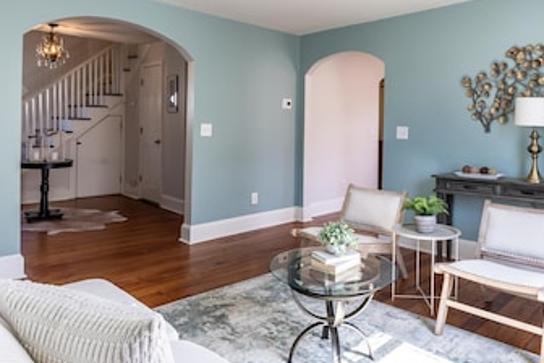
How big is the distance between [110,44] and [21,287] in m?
7.02

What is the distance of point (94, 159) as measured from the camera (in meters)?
7.33

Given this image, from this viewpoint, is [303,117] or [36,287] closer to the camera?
[36,287]

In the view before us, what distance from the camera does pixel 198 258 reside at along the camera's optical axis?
4.07 m

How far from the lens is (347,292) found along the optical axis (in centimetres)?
203

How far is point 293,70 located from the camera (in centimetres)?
530

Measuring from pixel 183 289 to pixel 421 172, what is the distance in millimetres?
2506

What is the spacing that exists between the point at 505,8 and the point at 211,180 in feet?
11.1

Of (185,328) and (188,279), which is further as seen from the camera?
(188,279)

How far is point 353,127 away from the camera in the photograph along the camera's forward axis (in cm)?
623

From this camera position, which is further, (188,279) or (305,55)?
(305,55)

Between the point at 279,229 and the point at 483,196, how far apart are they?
2456 millimetres

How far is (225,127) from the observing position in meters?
4.73

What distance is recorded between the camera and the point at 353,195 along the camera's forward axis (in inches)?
140

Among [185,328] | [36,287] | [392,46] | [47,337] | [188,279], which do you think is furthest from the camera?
[392,46]

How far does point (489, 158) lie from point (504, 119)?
373 mm

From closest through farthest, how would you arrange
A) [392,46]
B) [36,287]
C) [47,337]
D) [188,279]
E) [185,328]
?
[47,337] → [36,287] → [185,328] → [188,279] → [392,46]

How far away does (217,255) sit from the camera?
4.16m

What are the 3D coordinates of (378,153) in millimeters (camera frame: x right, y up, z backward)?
(1763, 495, -6672)

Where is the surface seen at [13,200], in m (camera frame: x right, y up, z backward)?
(-1.99, -0.11, -3.48)

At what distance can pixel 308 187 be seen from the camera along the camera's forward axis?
18.2 ft

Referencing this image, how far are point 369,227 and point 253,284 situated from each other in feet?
3.32

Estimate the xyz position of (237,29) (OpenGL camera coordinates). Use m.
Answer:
(-0.39, 1.76, -4.64)
